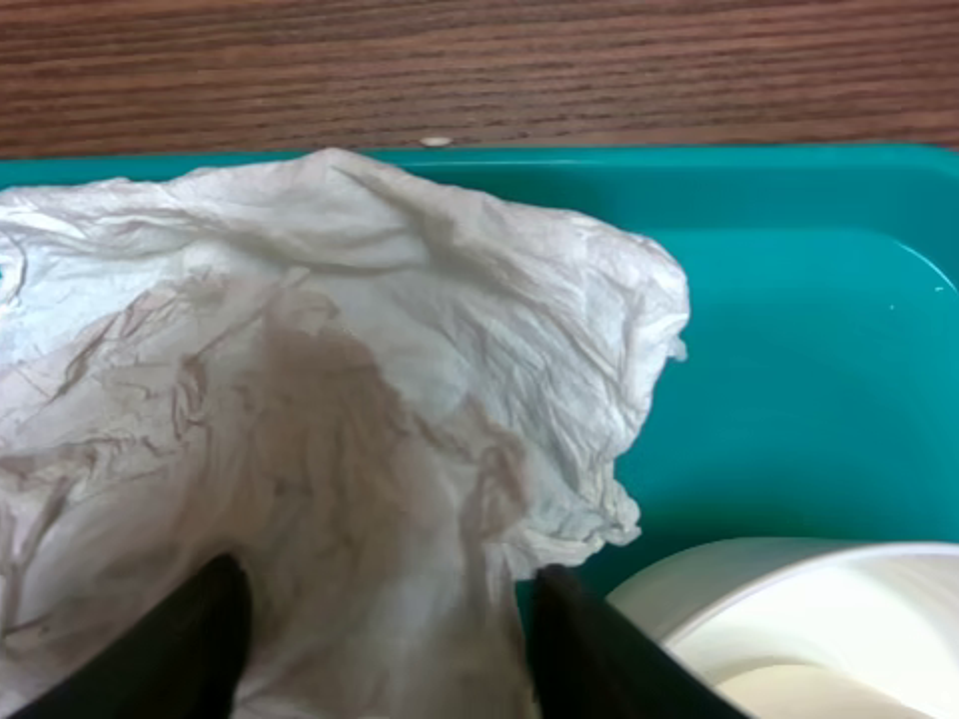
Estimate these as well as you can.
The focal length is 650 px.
If the paper at (316, 352) were dragged vertically to the bottom of the photo, would the bottom-left quarter contain it? yes
Starting from the centre of the picture, which direction leads away from the teal tray at (836, 430), left or right? left
